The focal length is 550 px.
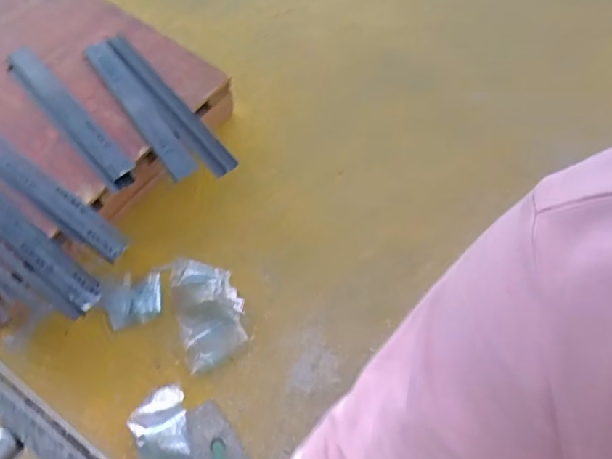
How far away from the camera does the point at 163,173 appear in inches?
63.49

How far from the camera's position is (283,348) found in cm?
144.0

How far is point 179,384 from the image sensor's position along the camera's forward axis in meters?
1.378

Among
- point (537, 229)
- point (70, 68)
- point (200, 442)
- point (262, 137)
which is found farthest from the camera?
point (262, 137)

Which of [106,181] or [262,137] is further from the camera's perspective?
[262,137]

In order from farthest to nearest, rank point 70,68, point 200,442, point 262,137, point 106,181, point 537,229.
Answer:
point 262,137 → point 70,68 → point 106,181 → point 200,442 → point 537,229

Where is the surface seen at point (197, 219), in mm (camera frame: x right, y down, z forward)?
(-346, -31, 1748)

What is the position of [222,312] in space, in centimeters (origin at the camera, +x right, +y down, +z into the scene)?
(-21.7, 21.6, 143.0)

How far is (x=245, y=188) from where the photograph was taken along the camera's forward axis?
1873mm

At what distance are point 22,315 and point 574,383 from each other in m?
1.390

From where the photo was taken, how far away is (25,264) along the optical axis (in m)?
1.319

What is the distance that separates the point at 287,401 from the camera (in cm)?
137.9

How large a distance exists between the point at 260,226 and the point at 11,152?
2.504 ft

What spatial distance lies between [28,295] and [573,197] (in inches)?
54.26

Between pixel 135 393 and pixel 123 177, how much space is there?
22.00 inches

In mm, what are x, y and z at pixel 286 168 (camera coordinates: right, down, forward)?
(-72, -226, 2024)

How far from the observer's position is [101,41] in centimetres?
163.1

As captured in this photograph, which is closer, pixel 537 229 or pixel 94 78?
pixel 537 229

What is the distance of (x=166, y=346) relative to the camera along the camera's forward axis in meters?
1.417

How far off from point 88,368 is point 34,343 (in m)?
0.142

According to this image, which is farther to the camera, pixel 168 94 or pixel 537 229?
pixel 168 94

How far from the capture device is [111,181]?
144.1cm

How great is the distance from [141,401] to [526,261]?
4.330 feet
